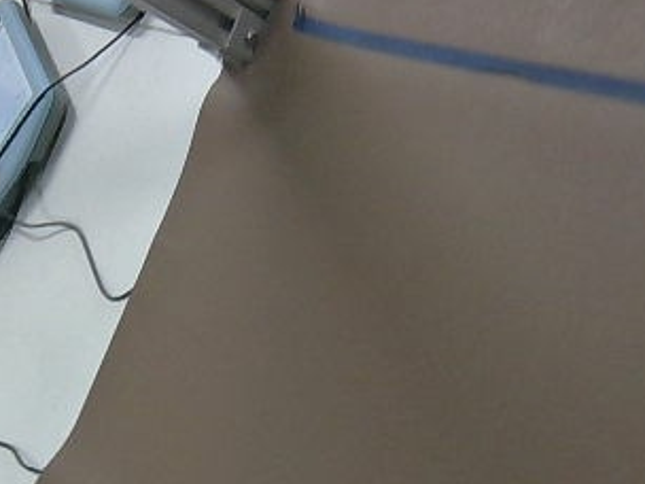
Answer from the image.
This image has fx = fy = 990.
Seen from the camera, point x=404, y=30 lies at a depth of 24.5 in.
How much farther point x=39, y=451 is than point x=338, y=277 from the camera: 7.2 in.
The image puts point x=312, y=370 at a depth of 20.7 in.
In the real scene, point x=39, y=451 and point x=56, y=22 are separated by 17.8 in, point to point.
